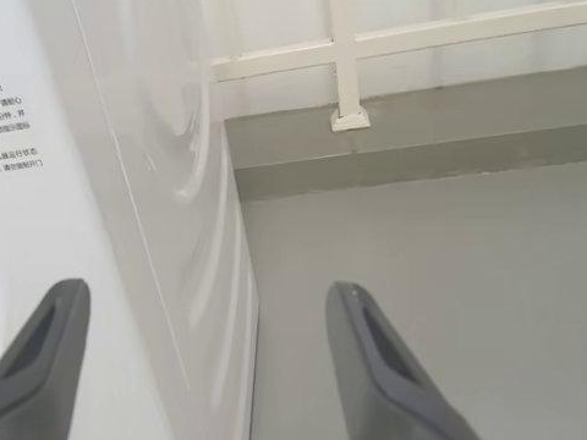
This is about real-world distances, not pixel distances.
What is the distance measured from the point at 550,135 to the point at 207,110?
28.72 inches

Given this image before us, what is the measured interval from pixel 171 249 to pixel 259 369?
0.410 m

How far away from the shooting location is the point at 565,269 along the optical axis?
2.935 ft

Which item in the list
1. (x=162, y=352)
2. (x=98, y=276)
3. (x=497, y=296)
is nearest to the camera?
(x=98, y=276)

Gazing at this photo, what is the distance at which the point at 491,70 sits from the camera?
4.340 ft

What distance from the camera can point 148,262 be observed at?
0.376m

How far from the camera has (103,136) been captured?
12.54 inches

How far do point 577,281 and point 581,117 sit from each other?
39.6cm

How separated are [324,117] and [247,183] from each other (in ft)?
0.857

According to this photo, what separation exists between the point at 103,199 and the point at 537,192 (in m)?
0.929

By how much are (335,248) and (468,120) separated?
395 mm

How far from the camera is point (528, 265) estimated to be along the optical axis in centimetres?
91.7

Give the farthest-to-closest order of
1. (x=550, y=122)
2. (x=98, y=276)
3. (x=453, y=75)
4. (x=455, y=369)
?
(x=453, y=75), (x=550, y=122), (x=455, y=369), (x=98, y=276)

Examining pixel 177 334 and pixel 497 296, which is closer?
pixel 177 334

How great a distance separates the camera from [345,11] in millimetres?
1181

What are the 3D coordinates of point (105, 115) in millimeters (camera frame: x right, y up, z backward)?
(-104, 58, -323)

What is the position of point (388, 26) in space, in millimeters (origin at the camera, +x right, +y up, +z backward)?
(177, 374, -1225)

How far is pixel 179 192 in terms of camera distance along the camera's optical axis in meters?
0.468

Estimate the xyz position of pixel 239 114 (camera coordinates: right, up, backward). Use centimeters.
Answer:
(-12.5, 23.8, -136.2)

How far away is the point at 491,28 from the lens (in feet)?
3.922

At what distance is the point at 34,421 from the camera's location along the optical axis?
7.6cm

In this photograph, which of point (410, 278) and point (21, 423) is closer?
point (21, 423)

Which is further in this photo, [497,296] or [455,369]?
[497,296]
